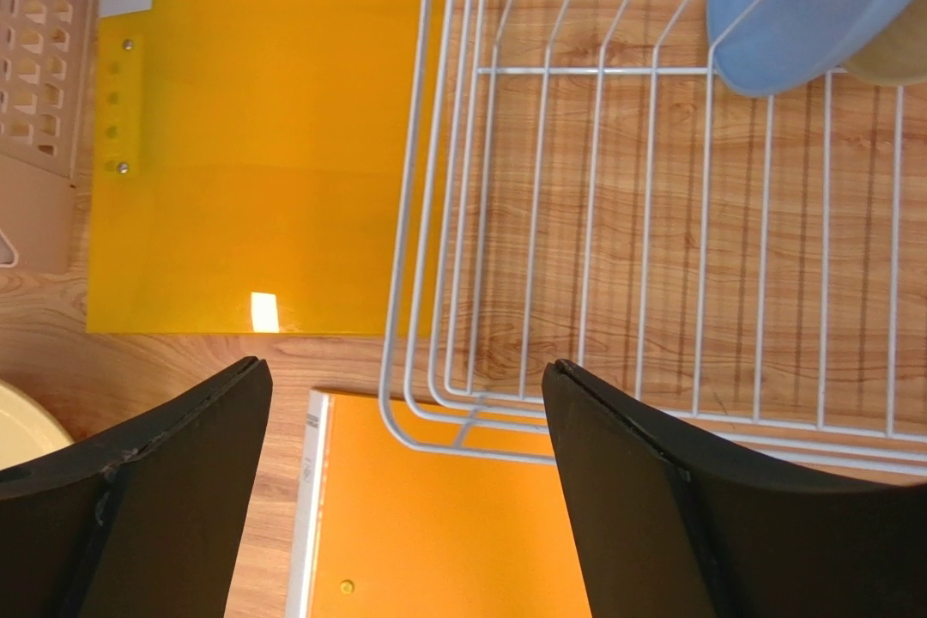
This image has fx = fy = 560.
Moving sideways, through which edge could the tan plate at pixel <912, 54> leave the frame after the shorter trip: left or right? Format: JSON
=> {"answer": "right"}
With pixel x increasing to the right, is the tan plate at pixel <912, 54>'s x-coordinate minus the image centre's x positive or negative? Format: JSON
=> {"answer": "positive"}
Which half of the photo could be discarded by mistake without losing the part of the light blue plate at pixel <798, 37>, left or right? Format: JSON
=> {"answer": "left"}
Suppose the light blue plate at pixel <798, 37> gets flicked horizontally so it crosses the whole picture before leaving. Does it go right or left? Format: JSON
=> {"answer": "left"}
